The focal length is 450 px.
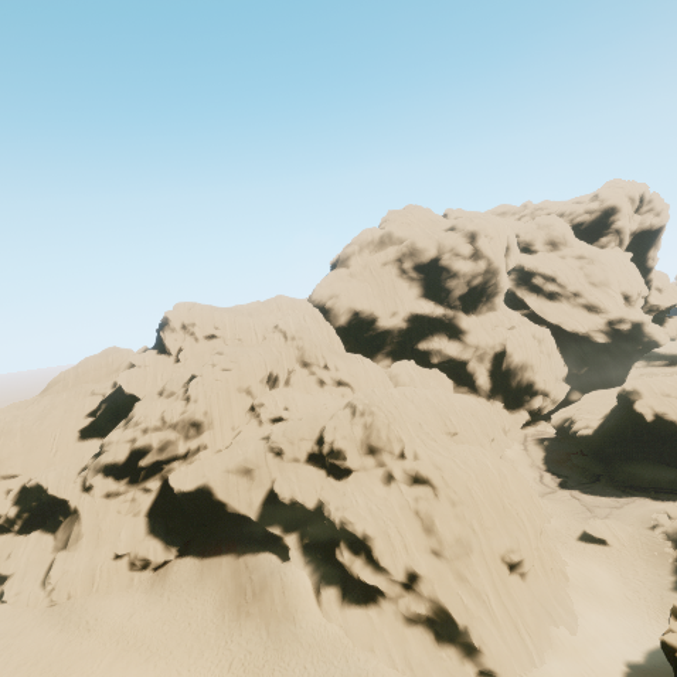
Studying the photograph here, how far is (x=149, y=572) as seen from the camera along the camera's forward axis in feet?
143

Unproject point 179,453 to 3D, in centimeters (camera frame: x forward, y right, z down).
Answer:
(4943, -1739, 1253)

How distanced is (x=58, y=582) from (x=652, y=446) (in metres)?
65.4

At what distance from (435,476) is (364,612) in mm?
10624

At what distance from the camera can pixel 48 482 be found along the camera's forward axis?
162 ft

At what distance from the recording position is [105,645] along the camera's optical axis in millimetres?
33625

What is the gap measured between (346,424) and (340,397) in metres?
12.1

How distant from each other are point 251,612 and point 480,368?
186ft

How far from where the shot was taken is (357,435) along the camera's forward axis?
143 feet

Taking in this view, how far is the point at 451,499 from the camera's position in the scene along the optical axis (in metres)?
35.7

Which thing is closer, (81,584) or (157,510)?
(81,584)

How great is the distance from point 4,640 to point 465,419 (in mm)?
46782

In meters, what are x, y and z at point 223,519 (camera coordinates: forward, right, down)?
(44.12, -11.09, 17.08)

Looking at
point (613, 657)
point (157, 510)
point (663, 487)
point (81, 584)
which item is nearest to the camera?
point (613, 657)

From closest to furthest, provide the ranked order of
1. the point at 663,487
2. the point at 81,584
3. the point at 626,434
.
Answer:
the point at 81,584, the point at 663,487, the point at 626,434

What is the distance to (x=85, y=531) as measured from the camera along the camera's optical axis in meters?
45.2

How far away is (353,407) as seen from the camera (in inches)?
1852

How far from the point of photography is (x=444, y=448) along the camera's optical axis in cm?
4089

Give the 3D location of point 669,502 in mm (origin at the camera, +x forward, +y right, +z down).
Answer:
(52129, 34532, 17066)

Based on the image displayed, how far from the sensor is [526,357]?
267ft

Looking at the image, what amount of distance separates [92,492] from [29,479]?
32.4ft

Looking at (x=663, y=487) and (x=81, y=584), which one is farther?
(x=663, y=487)

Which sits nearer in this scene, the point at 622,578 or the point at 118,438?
the point at 622,578
